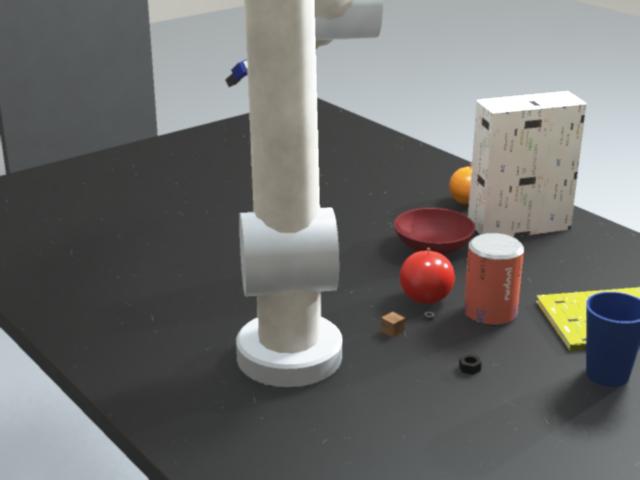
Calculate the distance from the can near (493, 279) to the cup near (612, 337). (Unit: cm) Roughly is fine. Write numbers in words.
Nineteen centimetres.
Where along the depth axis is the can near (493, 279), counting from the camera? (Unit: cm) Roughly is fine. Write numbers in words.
One hundred forty centimetres.
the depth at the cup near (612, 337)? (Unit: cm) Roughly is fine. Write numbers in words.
One hundred twenty-seven centimetres.
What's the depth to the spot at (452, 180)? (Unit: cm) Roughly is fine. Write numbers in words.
One hundred seventy-eight centimetres.
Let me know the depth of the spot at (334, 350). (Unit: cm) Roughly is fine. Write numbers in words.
One hundred thirty-two centimetres.
